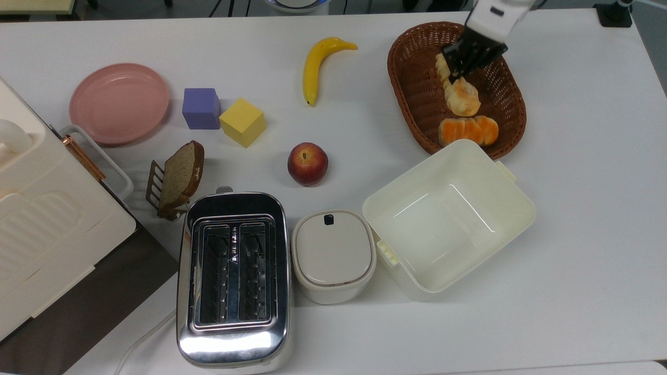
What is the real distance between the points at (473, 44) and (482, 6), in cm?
11.4
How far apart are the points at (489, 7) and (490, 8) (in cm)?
0.2
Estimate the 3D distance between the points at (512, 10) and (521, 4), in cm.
1.8
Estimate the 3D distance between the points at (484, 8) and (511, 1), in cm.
4.2
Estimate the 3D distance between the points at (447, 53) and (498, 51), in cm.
10.8
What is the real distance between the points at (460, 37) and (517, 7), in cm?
12.2
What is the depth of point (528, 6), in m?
0.710
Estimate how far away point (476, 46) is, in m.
0.816
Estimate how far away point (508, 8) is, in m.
0.701
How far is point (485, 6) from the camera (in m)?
0.703
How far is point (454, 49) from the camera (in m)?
0.819
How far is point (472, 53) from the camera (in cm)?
82.0
